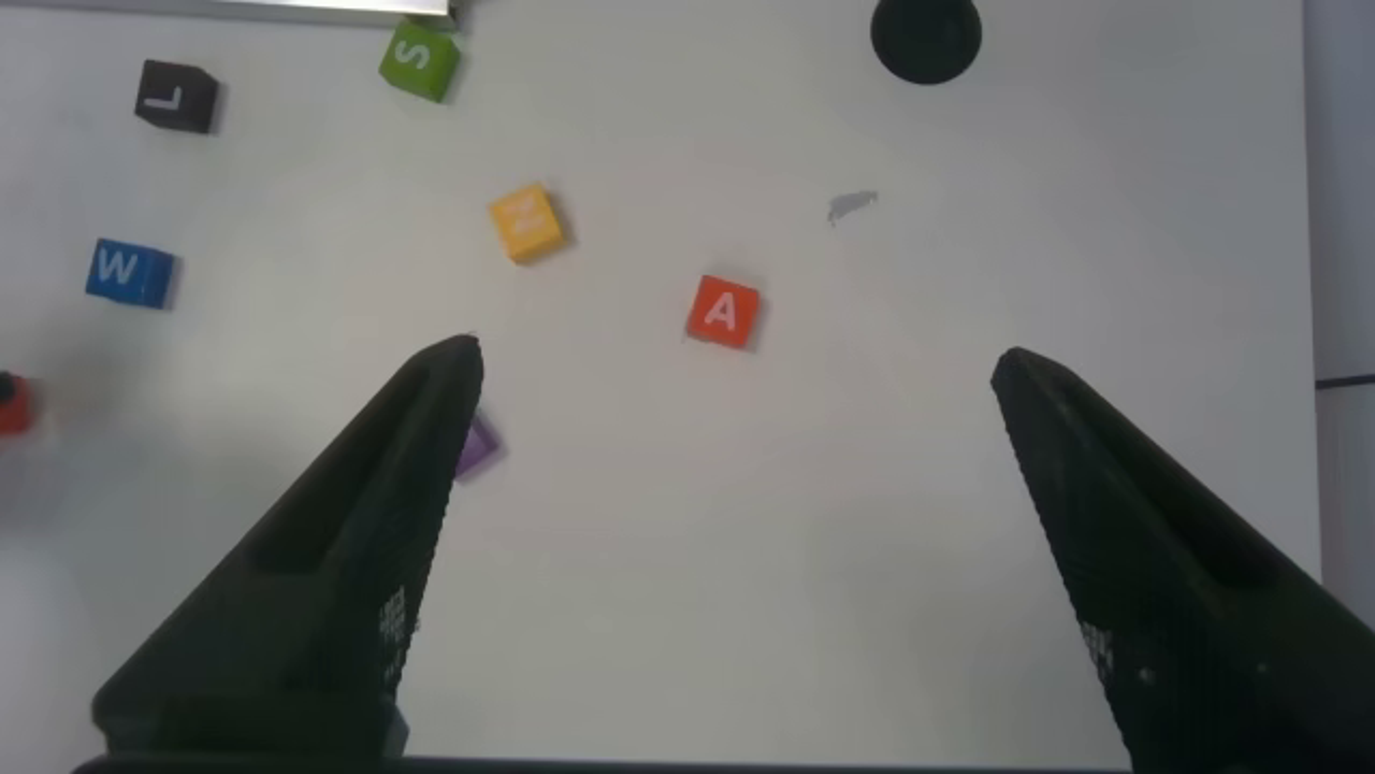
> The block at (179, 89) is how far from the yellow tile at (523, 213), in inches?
Around 7.4 inches.
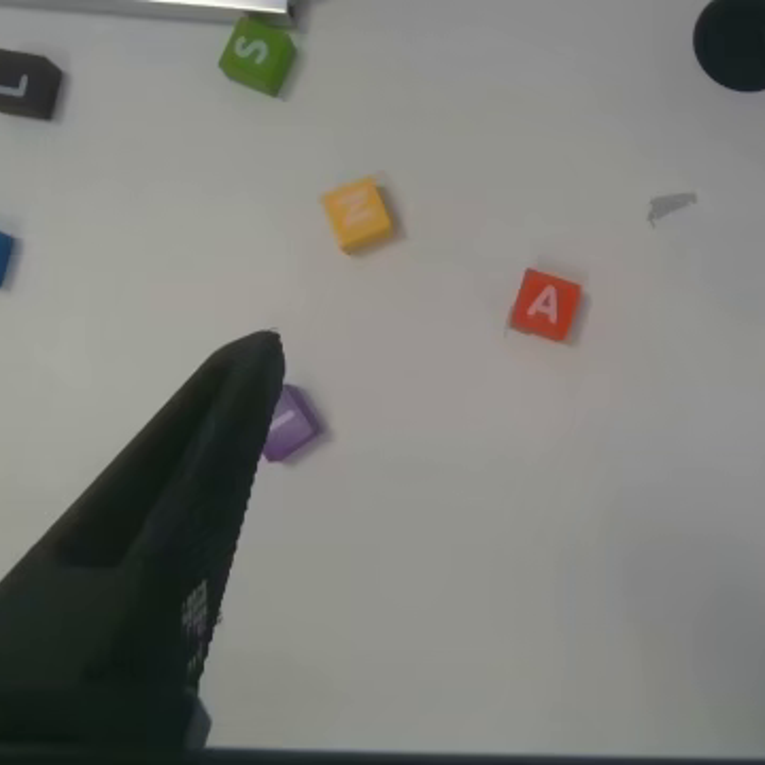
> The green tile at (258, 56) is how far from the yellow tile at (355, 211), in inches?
Around 3.9 inches.
